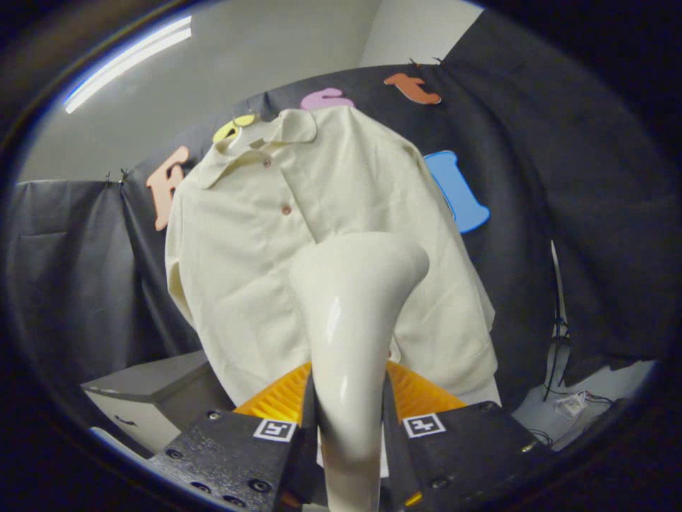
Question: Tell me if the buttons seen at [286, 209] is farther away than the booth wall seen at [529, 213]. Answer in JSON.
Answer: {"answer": false}

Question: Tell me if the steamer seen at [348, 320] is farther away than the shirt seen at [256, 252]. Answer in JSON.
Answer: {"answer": false}

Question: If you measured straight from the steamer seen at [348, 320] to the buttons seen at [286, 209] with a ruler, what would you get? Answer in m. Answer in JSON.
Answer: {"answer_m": 0.215}

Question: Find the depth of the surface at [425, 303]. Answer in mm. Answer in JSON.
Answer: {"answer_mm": 251}

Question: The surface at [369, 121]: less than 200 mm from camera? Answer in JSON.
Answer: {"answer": false}

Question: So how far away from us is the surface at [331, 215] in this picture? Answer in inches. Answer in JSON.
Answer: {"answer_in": 11.2}

